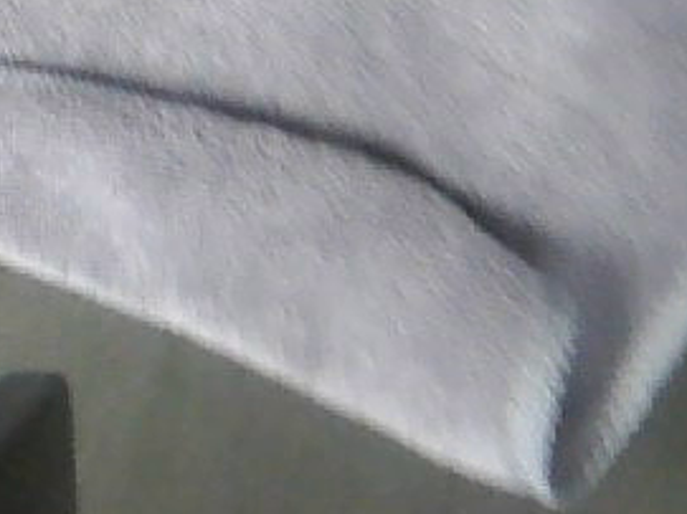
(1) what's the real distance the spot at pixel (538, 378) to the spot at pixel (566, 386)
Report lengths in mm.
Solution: 5
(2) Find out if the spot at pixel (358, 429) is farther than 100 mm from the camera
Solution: yes
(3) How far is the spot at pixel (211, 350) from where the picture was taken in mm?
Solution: 260
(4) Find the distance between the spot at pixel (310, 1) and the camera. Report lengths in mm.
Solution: 233
